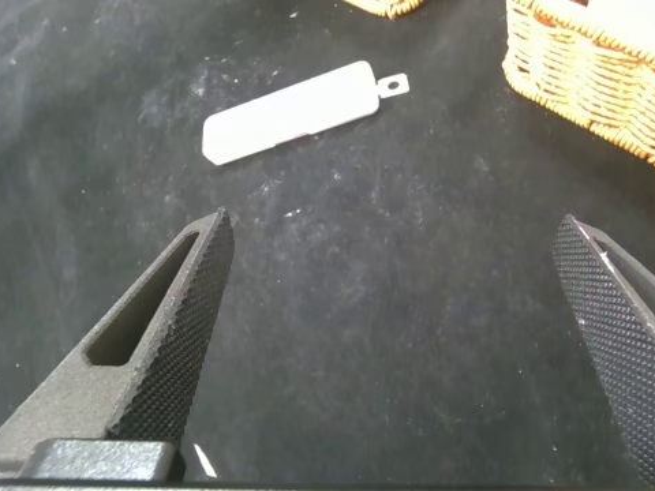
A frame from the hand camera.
is point (71, 368) closer than 4 centimeters to the camera
(A) Yes
(B) No
=> (B)
Please compute the straight-line distance between point (326, 347) and the cloth at (390, 224).
(A) 5.2 centimeters
(B) 16.6 centimeters
(C) 7.7 centimeters
(D) 11.3 centimeters
=> (C)
So how far away from us is point (157, 401) in this picture?
(A) 3.9 centimeters
(B) 8.1 centimeters
(C) 16.7 centimeters
=> (B)
Say the depth of point (268, 29).
(A) 20.8 centimeters
(B) 36.1 centimeters
(C) 62.6 centimeters
=> (B)
Depth of the cloth at (390, 224) from the viewer?
(A) 54.5 centimeters
(B) 25.0 centimeters
=> (B)
Work out how far point (326, 347) is from the camera's viewpoint.
(A) 23.6 centimeters
(B) 48.5 centimeters
=> (A)
How far is point (41, 362) from point (157, 401)?
(A) 40.8 centimeters
(B) 28.9 centimeters
=> (B)
